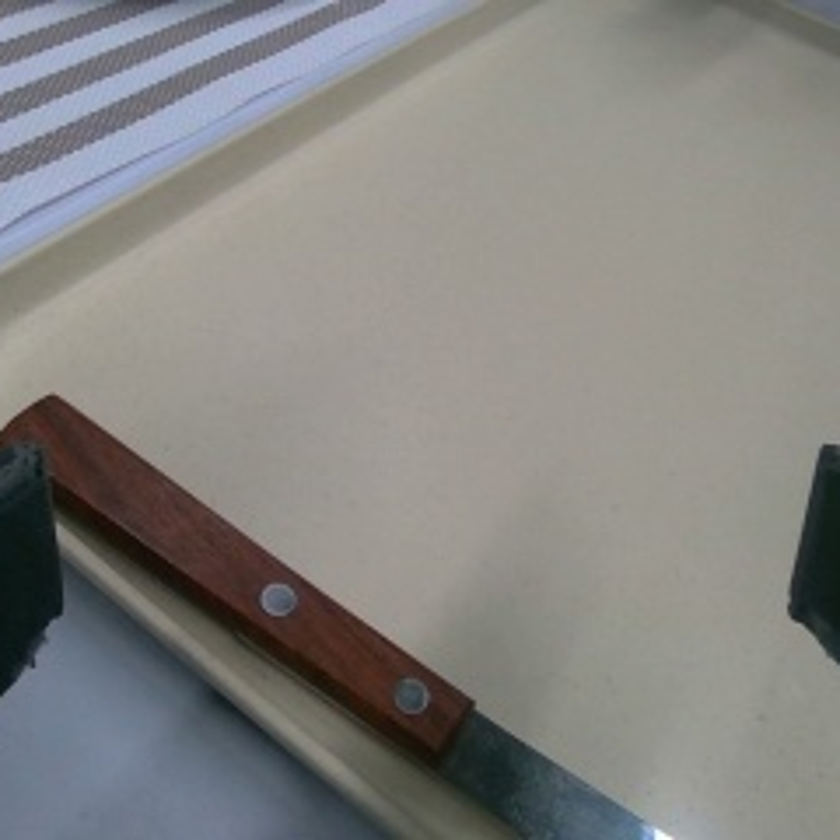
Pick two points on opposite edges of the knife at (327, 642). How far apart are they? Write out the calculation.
Actual size: about 1.3 cm
Endpoints: (302, 677), (350, 612)
Size in the image = sqrt((350 - 302)^2 + (677 - 612)^2) = 81 px
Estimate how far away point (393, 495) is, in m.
0.161
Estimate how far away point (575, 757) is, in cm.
13.5
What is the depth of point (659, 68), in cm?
30.2
